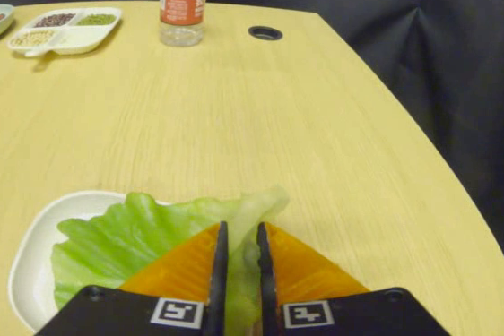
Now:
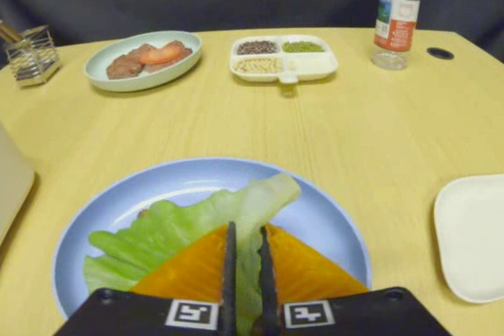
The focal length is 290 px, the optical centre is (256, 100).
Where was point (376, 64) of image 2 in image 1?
[159, 40]
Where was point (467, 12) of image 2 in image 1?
out of view
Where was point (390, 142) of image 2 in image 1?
[74, 126]
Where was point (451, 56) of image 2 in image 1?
[278, 37]
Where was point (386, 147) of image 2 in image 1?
[65, 131]
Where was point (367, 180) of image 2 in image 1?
[17, 160]
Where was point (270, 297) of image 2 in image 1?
on the gripper
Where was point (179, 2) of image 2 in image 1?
out of view
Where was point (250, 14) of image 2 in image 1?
out of view
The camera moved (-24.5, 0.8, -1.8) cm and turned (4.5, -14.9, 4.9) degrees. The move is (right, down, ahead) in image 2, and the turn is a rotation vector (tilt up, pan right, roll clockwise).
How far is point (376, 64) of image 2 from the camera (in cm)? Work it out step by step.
Match in image 1: (159, 40)
Lens distortion: too large to triangulate
Depth ≈ 46.2 cm
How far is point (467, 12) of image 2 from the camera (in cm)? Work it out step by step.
Match in image 1: out of view, so can't triangulate
Depth ≈ 68.6 cm
